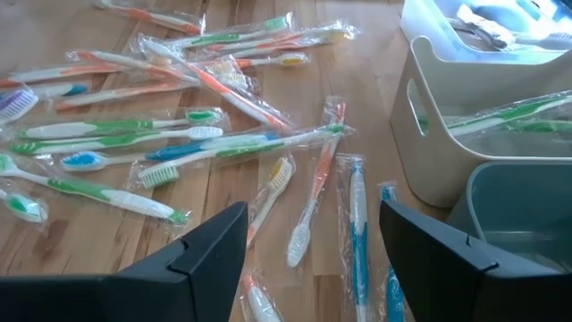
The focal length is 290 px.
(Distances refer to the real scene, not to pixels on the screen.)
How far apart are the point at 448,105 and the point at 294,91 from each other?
0.556ft

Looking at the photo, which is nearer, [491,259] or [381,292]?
[491,259]

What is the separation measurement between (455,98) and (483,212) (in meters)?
0.145

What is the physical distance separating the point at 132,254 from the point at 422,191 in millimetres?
232

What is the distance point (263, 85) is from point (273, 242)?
0.182m

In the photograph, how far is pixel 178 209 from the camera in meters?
0.232

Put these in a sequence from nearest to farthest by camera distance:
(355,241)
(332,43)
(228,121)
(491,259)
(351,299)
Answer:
(491,259)
(351,299)
(355,241)
(228,121)
(332,43)

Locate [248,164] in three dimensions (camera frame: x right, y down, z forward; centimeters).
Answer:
(-3.9, 0.3, 26.2)

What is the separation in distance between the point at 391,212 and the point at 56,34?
1.506ft

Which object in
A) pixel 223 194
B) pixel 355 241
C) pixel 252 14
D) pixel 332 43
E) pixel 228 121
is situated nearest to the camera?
pixel 355 241

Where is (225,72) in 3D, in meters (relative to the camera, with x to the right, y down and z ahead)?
(-0.071, -0.094, 0.310)

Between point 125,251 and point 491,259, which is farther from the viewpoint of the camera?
point 125,251

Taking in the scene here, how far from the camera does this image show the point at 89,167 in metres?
0.241

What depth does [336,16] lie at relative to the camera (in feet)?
1.398

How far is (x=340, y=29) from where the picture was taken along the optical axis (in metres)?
0.372

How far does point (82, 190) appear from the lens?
0.231 meters

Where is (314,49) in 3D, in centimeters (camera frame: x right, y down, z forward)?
(2.9, -14.3, 37.2)

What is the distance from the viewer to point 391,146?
285mm

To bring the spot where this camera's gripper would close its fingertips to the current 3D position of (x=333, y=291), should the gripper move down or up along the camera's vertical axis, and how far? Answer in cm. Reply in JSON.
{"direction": "down", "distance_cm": 7.2}

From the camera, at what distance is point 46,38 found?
1.172ft

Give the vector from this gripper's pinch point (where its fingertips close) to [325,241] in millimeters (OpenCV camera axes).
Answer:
(16, 44, 114)

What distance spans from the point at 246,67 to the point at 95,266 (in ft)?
0.803

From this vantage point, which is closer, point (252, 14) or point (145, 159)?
point (145, 159)

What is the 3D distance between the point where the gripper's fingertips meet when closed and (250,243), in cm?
12.5

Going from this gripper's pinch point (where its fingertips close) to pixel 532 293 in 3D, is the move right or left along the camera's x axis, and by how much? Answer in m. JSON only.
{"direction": "right", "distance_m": 0.029}

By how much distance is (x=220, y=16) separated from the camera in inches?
16.06

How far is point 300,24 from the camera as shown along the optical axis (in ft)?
1.330
